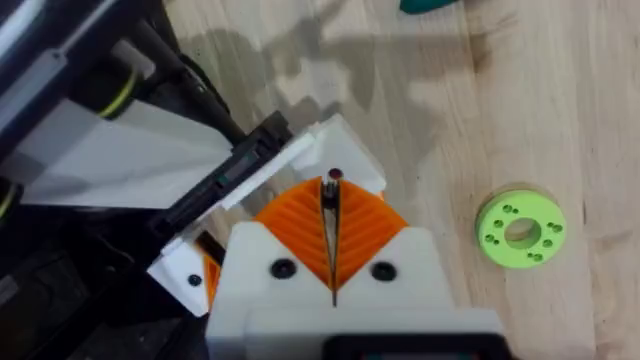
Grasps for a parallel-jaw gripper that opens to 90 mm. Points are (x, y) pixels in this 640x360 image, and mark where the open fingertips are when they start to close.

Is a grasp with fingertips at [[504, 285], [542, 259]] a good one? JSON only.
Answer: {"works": false, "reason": "slips"}

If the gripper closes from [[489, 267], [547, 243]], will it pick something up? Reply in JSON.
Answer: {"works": false, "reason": "finger_hits_object"}

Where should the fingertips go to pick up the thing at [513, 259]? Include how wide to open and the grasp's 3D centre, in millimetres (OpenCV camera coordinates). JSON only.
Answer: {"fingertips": [[475, 254], [512, 227]], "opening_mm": 50, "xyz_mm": [191, 76, 412]}

